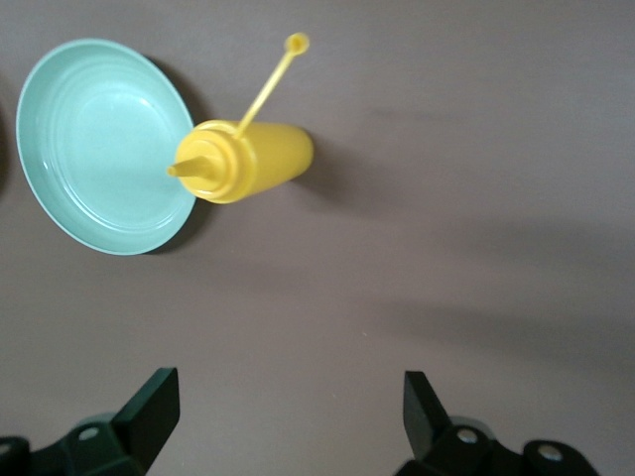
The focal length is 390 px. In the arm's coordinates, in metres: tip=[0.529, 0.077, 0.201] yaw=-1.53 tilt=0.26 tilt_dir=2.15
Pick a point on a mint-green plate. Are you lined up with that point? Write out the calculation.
Mint-green plate: at (104, 121)
Spot straight below the gripper: (354, 249)
Error right in the image ≈ -0.249 m
Error up in the image ≈ 0.122 m
Image right, in the arm's axes = (cos(yaw), sin(yaw)) = (cos(-1.53), sin(-1.53)) = (0.041, -0.999)
Image up, in the arm's axes = (-sin(yaw), cos(yaw)) = (0.999, 0.041)
Move = error right × image right + error up × image up = -0.249 × (0.041, -0.999) + 0.122 × (0.999, 0.041) = (0.112, 0.254) m
Goal = tip + move = (0.529, 0.077) + (0.112, 0.254) = (0.641, 0.331) m
Distance to move = √(0.112² + 0.254²) = 0.278 m
Lined up (within 0.02 m)? 0.278 ≥ 0.02, so no
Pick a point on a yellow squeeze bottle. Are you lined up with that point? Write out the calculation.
Yellow squeeze bottle: at (228, 161)
Spot straight below the gripper: (354, 249)
Error right in the image ≈ -0.051 m
Error up in the image ≈ 0.089 m
Image right, in the arm's axes = (cos(yaw), sin(yaw)) = (cos(-1.53), sin(-1.53)) = (0.041, -0.999)
Image up, in the arm's axes = (-sin(yaw), cos(yaw)) = (0.999, 0.041)
Move = error right × image right + error up × image up = -0.051 × (0.041, -0.999) + 0.089 × (0.999, 0.041) = (0.087, 0.055) m
Goal = tip + move = (0.529, 0.077) + (0.087, 0.055) = (0.616, 0.132) m
Distance to move = √(0.087² + 0.055²) = 0.103 m
Lined up (within 0.02 m)? 0.103 ≥ 0.02, so no
